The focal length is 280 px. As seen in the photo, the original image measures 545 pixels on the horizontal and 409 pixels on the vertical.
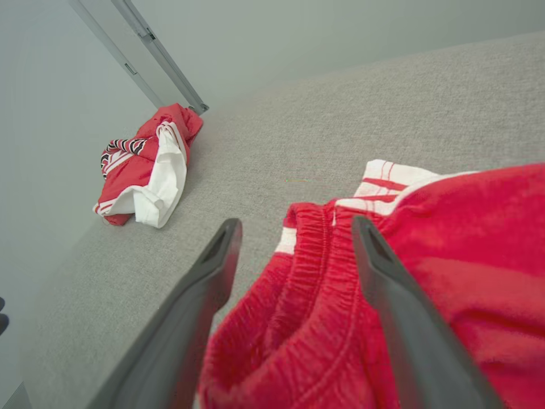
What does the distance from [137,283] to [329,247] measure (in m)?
0.188

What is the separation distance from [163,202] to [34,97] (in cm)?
69.6

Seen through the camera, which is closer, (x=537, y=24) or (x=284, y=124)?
(x=284, y=124)

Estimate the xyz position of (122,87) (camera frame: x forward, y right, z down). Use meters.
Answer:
(0.836, -0.442, -0.346)

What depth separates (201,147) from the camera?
0.372 m

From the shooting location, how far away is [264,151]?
27.9 centimetres

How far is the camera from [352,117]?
243 millimetres

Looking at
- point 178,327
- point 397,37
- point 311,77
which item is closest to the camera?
point 178,327

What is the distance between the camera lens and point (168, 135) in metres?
0.307

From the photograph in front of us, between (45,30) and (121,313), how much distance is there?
0.817 meters

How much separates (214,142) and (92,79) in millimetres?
649

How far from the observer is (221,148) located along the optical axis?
1.113ft

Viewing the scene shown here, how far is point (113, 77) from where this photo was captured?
81.6 centimetres

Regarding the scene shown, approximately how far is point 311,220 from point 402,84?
182 millimetres

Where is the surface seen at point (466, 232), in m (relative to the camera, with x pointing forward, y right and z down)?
(0.108, 0.078, 0.011)

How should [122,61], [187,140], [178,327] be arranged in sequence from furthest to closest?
[122,61]
[187,140]
[178,327]

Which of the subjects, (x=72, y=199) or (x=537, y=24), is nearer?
(x=537, y=24)

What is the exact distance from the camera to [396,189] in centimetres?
15.5

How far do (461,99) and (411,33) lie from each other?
434 mm

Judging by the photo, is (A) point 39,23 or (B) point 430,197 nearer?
(B) point 430,197

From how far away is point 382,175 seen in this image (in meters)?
0.166

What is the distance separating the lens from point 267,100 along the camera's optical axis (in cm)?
38.4

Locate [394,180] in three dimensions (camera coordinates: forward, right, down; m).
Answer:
(0.160, 0.071, -0.014)
